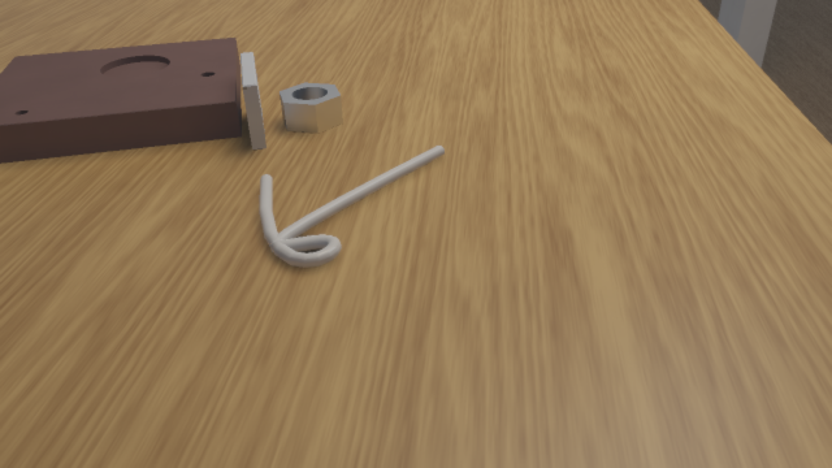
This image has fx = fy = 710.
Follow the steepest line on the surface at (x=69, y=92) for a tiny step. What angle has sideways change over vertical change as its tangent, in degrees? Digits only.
90
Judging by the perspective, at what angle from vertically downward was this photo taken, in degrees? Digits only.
58
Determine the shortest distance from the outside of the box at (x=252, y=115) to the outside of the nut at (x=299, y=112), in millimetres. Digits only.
14
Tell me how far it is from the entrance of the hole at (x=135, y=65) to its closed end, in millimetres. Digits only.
5
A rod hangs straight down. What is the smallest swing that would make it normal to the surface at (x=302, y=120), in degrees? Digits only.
90
